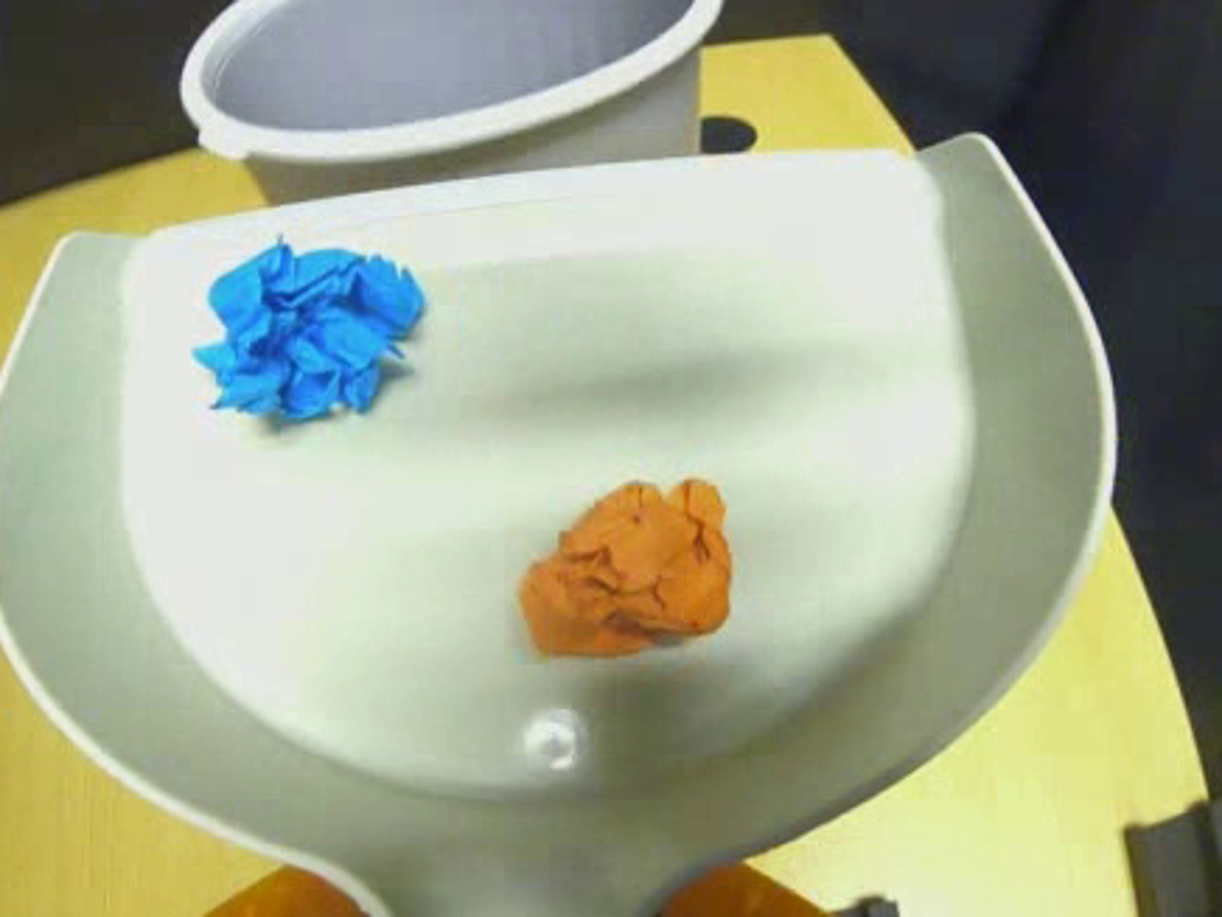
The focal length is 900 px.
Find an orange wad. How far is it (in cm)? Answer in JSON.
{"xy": [626, 567], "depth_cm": 15.4}
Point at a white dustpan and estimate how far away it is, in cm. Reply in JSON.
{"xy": [842, 534], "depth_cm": 15.5}
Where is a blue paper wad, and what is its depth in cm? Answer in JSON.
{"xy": [312, 329], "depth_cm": 17.7}
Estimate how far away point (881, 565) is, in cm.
15.1
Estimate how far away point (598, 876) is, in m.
0.11
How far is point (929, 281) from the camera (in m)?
0.17
